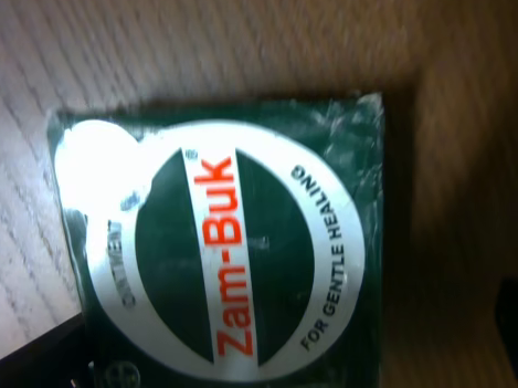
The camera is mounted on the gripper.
Can you confirm the dark green Zam-Buk ointment packet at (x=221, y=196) lies to the right of the end effector?
[1] Yes
[2] No

2

